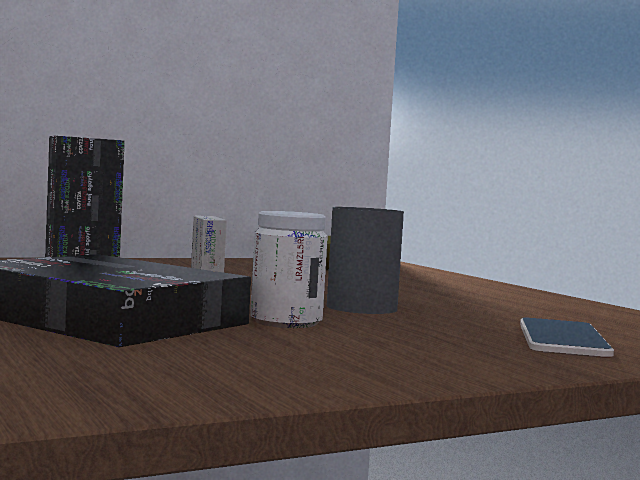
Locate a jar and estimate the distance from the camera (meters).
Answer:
(289, 269), 0.812 meters

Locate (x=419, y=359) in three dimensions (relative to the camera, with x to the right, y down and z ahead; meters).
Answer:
(0.081, 0.097, 0.716)

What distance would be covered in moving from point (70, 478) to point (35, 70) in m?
0.92

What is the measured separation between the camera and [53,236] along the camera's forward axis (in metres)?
1.08

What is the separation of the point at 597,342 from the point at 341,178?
80.2 cm

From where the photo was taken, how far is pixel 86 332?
71.3cm

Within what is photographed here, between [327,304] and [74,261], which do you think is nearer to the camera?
[74,261]

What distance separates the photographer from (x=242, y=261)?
1.38m

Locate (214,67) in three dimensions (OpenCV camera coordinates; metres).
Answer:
(-0.169, -0.276, 1.405)

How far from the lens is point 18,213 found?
1.28 metres

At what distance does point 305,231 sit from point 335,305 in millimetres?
155

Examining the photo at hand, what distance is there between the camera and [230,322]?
807 mm

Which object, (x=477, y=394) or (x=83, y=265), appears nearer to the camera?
(x=477, y=394)

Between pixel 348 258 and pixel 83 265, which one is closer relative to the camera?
pixel 83 265

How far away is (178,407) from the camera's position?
534 millimetres

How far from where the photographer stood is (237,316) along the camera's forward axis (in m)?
0.81

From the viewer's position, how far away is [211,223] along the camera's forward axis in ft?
3.53

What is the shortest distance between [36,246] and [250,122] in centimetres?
39.5
